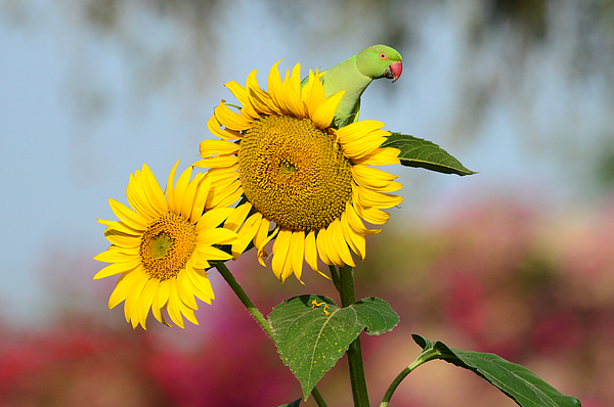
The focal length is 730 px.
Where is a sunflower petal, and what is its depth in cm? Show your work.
Position in the image: (297, 253)
Edges: (297, 231), (299, 281)
Apparent span = √((299 - 297)² + (281 - 231)²) = 50 px
Real span ≈ 4.9 cm
Depth = focal length · real span / apparent span = 730 · 4.9 / 50 = 71.5 cm
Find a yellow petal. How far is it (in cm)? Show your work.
Position in the image: (134, 295)
Edges: (126, 320), (142, 273)
Apparent span = √((142 - 126)² + (320 - 273)²) = 50 px
Real span ≈ 4.9 cm
Depth = focal length · real span / apparent span = 730 · 4.9 / 50 = 71.5 cm
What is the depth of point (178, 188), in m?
0.70
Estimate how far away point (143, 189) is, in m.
0.71
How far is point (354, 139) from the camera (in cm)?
67.7
